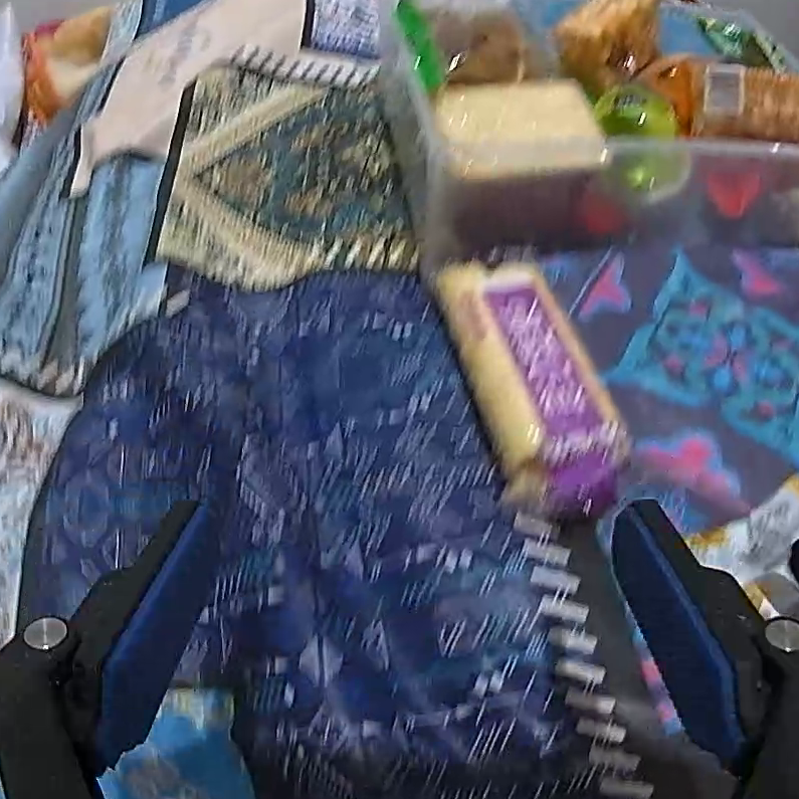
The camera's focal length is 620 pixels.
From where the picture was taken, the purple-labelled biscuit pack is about 205 mm away.
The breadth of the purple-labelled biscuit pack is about 43 mm.
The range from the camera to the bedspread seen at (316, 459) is 216 mm.
